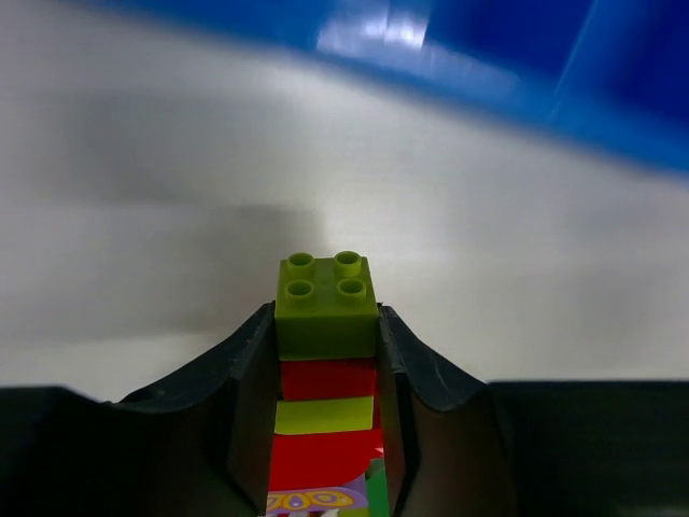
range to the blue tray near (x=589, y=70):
18.8 centimeters
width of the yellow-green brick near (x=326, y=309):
3.0 centimeters
